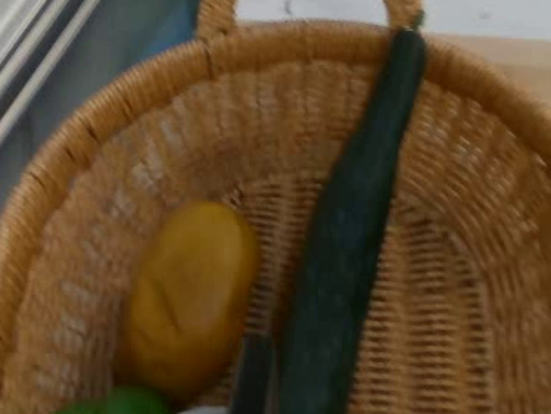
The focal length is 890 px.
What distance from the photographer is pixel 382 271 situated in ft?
1.420

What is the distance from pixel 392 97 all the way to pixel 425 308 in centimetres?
10.2

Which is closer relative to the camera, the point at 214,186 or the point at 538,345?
the point at 538,345

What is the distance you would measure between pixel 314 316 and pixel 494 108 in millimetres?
134

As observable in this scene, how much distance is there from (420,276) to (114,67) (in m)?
0.483

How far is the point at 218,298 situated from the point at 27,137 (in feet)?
1.313

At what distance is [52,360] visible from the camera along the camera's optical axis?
40.3 cm

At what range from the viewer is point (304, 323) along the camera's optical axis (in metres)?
0.366

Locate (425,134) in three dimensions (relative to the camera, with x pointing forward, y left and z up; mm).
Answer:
(446, -75, 36)

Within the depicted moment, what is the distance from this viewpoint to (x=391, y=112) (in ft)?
1.284

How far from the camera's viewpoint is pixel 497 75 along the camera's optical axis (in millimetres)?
406

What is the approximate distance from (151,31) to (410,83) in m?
0.522

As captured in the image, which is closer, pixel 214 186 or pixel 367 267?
pixel 367 267

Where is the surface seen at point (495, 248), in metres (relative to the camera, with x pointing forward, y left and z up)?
(0.424, -0.105, -0.020)

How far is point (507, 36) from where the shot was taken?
534mm

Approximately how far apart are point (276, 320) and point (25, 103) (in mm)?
283

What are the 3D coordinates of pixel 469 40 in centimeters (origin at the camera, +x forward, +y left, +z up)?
(52.6, -11.5, 9.9)

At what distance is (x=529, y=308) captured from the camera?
402 mm

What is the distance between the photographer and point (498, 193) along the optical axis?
42.7cm

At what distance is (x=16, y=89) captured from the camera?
60.2 cm

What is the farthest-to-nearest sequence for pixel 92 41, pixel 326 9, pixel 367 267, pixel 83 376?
pixel 92 41 > pixel 326 9 > pixel 83 376 > pixel 367 267

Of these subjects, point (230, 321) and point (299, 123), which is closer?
point (230, 321)

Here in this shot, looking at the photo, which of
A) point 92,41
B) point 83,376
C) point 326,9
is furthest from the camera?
point 92,41
